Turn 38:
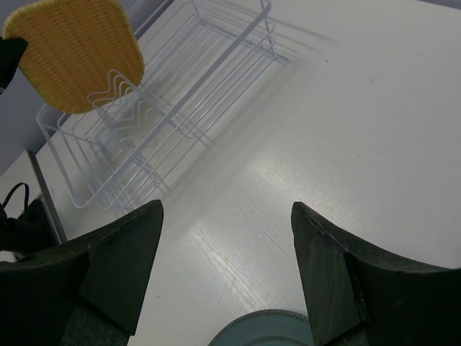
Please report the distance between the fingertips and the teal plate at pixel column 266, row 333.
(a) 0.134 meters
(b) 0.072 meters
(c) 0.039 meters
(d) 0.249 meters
d
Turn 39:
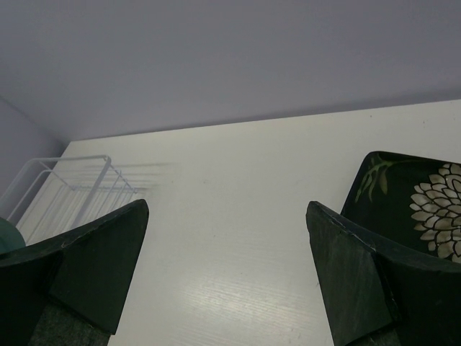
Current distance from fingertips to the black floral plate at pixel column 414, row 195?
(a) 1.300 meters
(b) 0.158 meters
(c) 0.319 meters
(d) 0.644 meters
c
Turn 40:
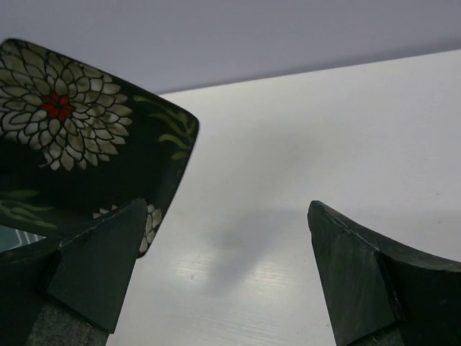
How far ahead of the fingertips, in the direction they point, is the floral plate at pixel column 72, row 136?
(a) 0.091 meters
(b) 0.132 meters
b
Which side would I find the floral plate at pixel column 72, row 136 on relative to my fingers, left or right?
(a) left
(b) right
a
